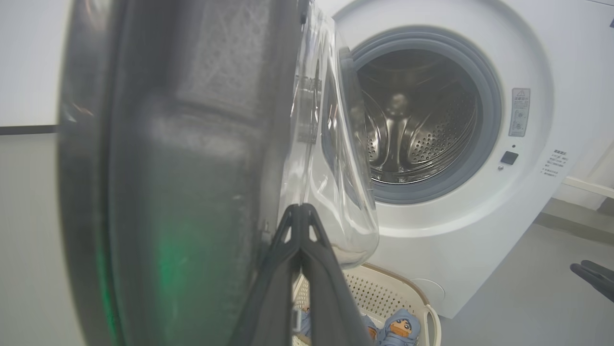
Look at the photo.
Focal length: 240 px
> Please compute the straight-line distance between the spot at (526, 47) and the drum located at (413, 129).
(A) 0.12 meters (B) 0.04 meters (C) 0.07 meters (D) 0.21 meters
D
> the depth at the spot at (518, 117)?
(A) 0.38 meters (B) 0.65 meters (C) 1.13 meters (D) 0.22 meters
A
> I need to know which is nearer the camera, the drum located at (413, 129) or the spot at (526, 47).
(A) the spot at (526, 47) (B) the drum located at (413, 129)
A
